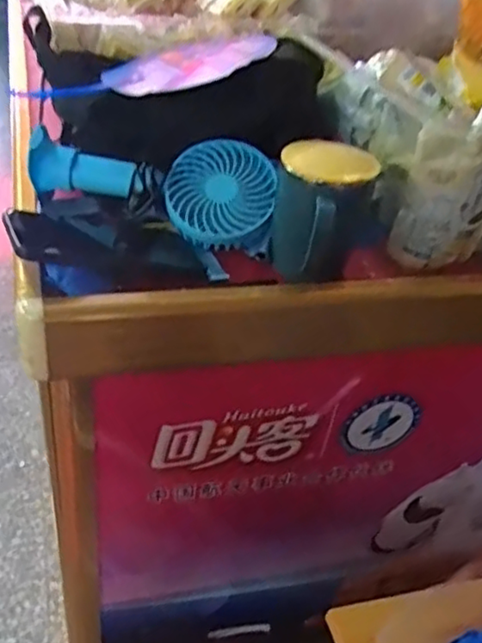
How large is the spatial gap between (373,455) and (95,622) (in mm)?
398

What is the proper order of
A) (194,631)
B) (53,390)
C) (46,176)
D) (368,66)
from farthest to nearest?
(194,631) > (368,66) > (46,176) > (53,390)

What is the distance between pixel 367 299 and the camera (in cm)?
53.9

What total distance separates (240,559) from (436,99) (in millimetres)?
532

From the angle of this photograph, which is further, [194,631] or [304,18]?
[194,631]

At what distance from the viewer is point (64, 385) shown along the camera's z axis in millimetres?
496

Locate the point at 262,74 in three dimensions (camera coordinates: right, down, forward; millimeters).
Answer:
(19, -218, 569)

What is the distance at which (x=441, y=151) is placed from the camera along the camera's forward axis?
20.63 inches

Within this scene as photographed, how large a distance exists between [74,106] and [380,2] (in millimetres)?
362

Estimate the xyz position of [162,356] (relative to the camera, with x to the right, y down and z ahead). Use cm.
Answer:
(-6.5, 2.9, 51.6)

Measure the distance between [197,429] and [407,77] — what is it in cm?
35.9

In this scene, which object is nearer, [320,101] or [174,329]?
[174,329]

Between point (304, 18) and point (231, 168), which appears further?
point (304, 18)

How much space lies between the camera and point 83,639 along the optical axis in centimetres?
77.3

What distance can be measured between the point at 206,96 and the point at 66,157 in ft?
0.460

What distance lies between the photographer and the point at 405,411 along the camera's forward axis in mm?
651

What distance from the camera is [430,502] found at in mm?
769

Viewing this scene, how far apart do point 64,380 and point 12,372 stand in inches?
33.26

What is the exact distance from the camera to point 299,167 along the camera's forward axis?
52.3cm

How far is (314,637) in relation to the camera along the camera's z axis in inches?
35.90

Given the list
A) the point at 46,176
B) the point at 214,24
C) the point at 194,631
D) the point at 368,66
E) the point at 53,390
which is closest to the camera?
the point at 53,390

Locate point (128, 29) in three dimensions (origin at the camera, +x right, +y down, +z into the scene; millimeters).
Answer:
(-118, -304, 666)

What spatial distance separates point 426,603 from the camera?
53.2 centimetres
